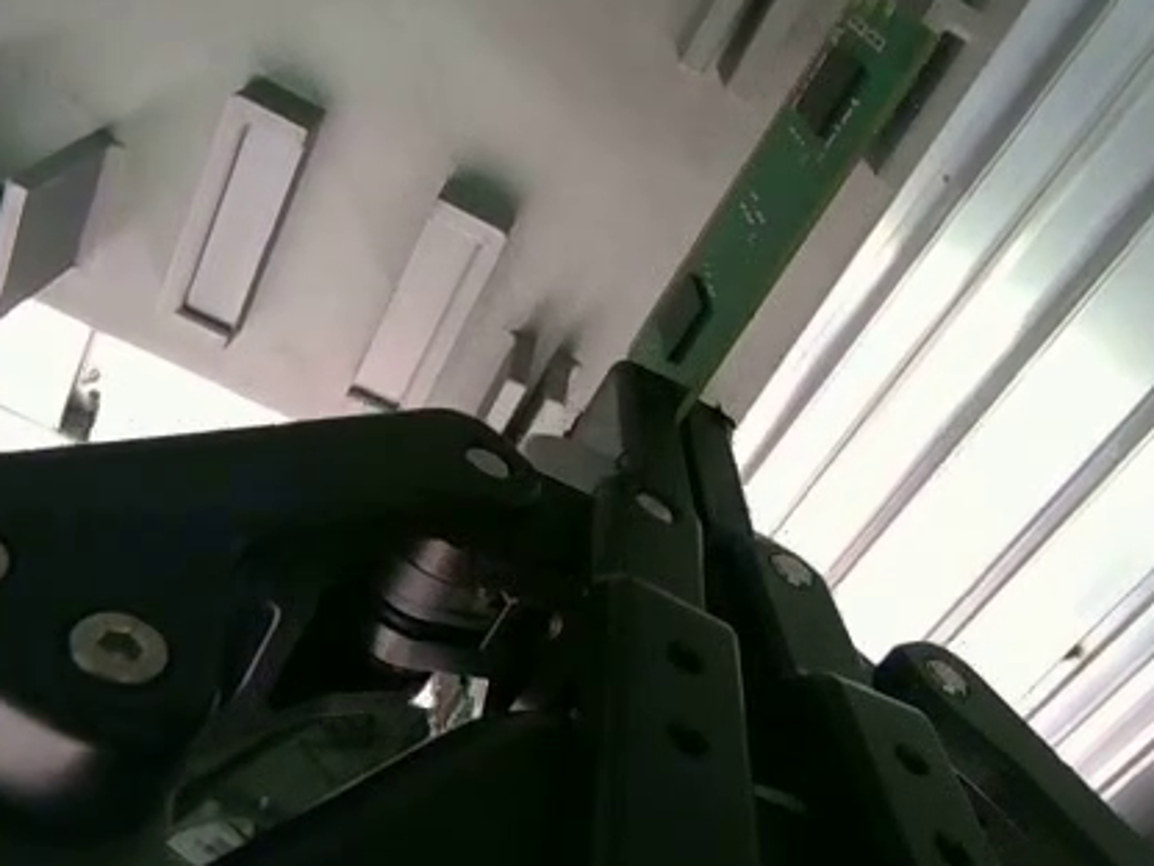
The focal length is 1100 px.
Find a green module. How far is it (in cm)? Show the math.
Location: (872, 62)
Edges: (665, 376), (903, 11)
Size in the image = sqrt((903 - 665)^2 + (376 - 11)^2) = 436 px
True size ≈ 5.9 cm
Distance = focal length * true size / size in the image = 1100 * 5.9 / 436 = 14.9 cm
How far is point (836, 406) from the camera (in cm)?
28.2
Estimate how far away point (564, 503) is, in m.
0.125
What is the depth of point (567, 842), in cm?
7.4
